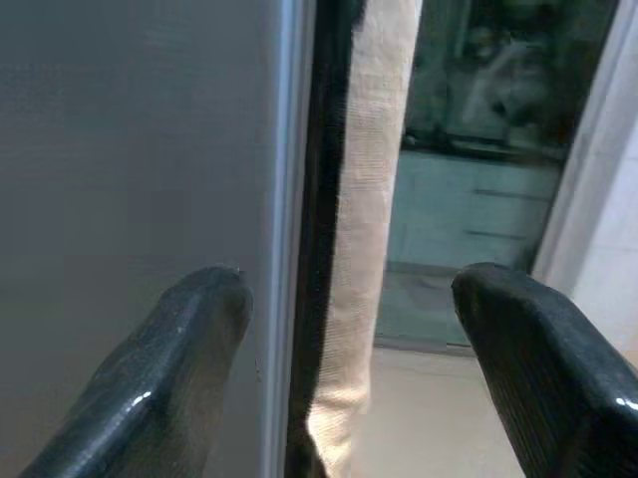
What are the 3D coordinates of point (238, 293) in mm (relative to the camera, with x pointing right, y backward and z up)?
(-27, -130, -17)

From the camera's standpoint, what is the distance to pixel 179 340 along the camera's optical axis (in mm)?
68

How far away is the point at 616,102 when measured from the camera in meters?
0.982

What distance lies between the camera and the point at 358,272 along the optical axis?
148mm

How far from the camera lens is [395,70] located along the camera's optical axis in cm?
12.6

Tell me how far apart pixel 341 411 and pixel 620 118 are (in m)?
1.141

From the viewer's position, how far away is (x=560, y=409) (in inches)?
2.45

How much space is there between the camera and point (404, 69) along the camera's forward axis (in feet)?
0.421

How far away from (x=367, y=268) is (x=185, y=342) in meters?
0.090

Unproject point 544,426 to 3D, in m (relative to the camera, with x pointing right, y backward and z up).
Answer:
(0.036, -0.066, -0.030)

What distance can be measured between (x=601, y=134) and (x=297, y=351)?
1213 mm

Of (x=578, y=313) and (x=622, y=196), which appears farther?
(x=622, y=196)

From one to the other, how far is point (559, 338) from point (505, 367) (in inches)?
0.68

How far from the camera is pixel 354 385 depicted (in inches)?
6.70

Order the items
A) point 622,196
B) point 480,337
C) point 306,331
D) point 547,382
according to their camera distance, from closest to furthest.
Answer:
point 547,382
point 480,337
point 306,331
point 622,196

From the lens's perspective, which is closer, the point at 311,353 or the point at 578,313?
the point at 578,313

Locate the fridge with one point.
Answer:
(131, 160)

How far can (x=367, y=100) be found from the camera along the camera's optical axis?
12.7 cm
